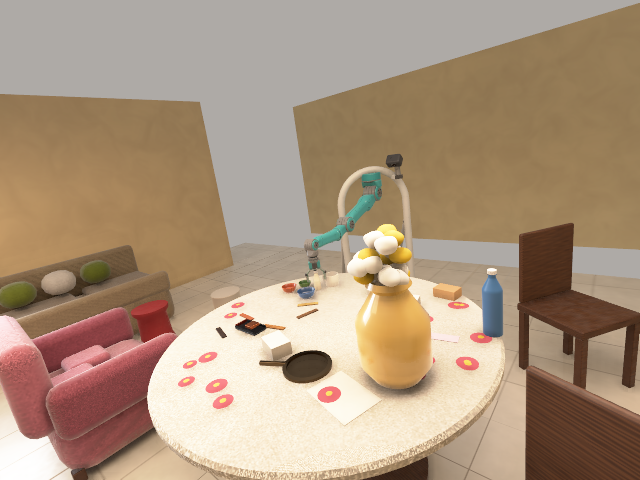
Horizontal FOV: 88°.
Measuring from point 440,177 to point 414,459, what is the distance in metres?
4.987

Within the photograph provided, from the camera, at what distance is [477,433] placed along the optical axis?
1.831 metres

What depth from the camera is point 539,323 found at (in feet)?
9.133

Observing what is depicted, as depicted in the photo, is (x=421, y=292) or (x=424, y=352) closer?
(x=424, y=352)

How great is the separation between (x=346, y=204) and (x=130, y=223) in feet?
12.482

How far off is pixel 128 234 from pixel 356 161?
13.023ft

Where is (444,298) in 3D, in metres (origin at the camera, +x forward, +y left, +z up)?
(1.743, -0.651, -0.306)

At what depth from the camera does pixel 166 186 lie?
16.026 feet

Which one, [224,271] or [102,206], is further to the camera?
[224,271]

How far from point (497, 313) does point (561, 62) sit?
4.258m

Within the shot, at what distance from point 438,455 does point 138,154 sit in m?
4.797

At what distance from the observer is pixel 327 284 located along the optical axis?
2127 mm

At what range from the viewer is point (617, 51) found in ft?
12.132

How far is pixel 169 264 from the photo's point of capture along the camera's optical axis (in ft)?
16.325

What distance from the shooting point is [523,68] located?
4.274m

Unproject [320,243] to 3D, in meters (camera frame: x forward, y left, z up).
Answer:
(2.073, -0.003, -0.022)

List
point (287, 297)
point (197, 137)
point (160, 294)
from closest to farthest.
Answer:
point (287, 297) < point (160, 294) < point (197, 137)

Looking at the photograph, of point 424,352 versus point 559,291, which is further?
point 559,291

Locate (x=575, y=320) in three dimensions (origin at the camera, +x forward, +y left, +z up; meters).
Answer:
(1.909, -1.464, -0.461)

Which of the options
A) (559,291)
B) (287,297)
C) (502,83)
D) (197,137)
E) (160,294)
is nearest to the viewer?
(287,297)

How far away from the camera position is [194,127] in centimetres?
516.3

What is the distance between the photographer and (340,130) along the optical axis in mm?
6303

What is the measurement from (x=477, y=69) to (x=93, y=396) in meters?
5.447
